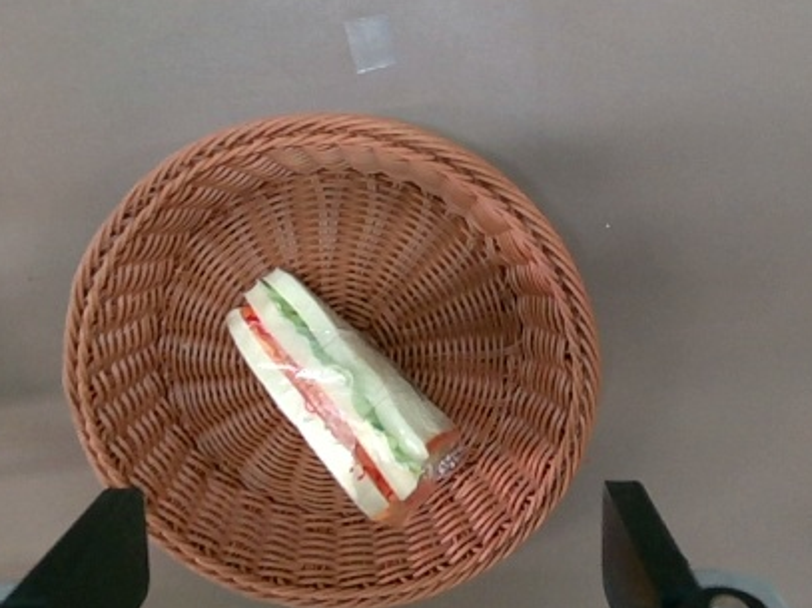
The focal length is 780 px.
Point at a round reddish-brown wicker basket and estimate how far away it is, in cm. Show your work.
Location: (162, 262)
Endpoints: (66, 362), (599, 362)
Span in the image = 599 - 66 = 533 px
Real span ≈ 29.5 cm
Depth = focal length * real span / span in the image = 780 * 29.5 / 533 = 43.2 cm
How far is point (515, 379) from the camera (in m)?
0.47
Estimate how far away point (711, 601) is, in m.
0.10
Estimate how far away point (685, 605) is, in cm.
10.0
